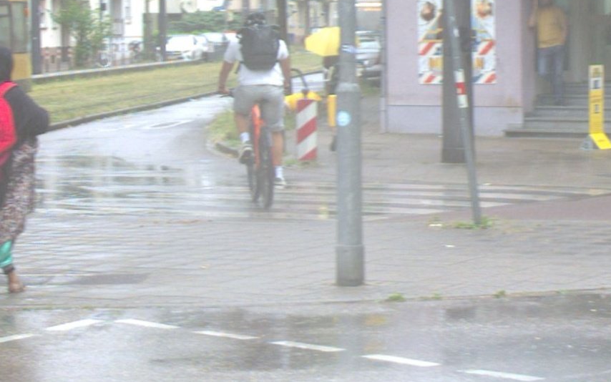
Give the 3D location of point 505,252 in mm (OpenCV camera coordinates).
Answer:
(1388, 424, 17121)

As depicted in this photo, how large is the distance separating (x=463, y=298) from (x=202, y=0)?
7.98 feet

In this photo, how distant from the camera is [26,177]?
14764 mm

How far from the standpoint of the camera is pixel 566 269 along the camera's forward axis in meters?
16.1

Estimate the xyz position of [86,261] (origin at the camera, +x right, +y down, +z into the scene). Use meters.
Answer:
(-1.56, 0.50, 17.43)

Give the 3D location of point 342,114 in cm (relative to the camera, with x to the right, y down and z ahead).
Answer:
(45, -94, 3010)

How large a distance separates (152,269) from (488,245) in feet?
8.44

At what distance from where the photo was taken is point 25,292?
15264mm

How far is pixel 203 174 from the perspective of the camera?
15.2m

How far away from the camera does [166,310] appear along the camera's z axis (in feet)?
47.4

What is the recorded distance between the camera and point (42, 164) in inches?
585

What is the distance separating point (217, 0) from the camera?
15.1m

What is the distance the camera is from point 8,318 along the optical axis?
14906 millimetres

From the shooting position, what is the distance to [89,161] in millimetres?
15047
